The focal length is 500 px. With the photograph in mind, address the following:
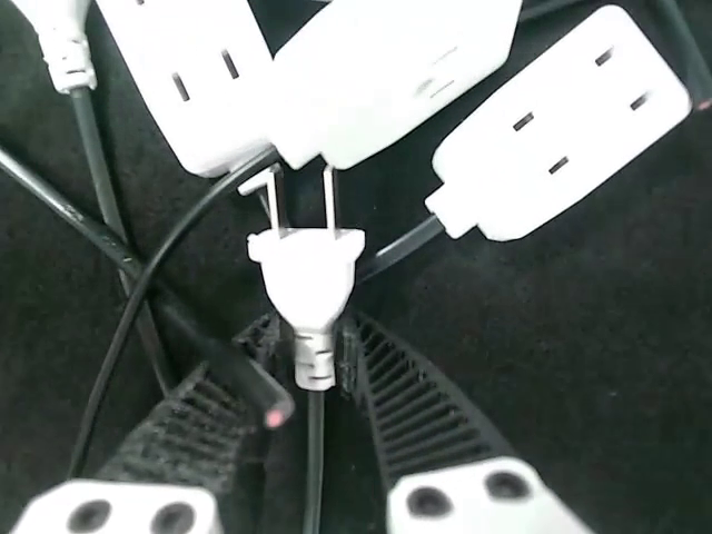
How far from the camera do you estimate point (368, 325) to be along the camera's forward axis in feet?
0.383

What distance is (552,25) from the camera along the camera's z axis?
4.84 inches

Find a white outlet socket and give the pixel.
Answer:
(388, 67)

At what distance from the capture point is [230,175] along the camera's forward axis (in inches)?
4.57

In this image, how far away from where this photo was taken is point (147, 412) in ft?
0.442

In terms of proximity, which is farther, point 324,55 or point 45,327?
point 45,327

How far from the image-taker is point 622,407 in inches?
4.96

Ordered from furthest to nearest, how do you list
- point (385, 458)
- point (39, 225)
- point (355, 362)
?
point (39, 225), point (355, 362), point (385, 458)

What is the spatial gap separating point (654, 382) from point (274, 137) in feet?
0.357

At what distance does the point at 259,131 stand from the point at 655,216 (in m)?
0.097

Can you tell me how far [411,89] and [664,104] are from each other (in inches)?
2.08

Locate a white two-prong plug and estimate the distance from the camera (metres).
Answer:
(306, 274), 0.106 metres

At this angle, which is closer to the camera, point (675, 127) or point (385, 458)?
point (385, 458)

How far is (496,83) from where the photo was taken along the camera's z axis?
12.5 cm

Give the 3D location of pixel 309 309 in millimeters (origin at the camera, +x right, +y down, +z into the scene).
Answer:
(-9, 11, 109)

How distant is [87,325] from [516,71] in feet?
0.419

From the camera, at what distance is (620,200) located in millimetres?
124

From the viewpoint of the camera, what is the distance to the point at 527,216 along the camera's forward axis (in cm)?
11.0

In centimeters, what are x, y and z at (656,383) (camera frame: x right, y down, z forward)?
(7.6, 3.0, 12.5)
